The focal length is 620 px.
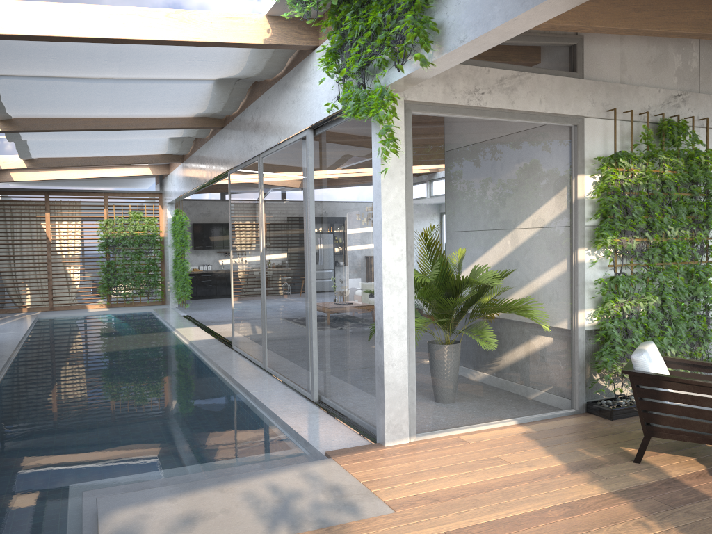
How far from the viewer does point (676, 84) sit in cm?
595

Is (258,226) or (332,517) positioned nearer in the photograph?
(332,517)

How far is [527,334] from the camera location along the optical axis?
5322mm

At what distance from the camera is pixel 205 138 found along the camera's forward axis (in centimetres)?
1110

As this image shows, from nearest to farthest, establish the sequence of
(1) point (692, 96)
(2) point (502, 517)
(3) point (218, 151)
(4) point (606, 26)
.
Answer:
(2) point (502, 517)
(4) point (606, 26)
(1) point (692, 96)
(3) point (218, 151)

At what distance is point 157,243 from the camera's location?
1680cm

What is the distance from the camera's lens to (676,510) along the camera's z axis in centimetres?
354

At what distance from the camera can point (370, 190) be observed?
504 cm

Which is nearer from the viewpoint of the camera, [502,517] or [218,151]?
[502,517]

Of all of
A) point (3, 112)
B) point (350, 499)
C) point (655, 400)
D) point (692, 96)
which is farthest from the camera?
point (3, 112)

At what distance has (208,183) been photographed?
11117 millimetres

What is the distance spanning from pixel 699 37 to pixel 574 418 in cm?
353

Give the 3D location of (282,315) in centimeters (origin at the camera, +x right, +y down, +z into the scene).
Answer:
(-84, 56, 710)

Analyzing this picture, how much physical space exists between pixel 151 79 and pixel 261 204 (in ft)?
6.44

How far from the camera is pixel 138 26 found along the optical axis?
5.14 meters

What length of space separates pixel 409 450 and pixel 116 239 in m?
13.7

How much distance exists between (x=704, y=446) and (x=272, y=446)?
3.32 m

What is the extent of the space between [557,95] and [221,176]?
20.6 feet

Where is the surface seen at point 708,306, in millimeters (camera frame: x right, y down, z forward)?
(3428, 389, 6001)

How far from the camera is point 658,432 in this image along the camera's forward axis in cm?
421

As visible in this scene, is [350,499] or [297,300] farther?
[297,300]

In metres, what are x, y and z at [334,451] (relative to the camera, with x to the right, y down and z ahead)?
(-0.16, 1.39, 4.63)

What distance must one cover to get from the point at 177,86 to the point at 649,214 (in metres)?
5.62
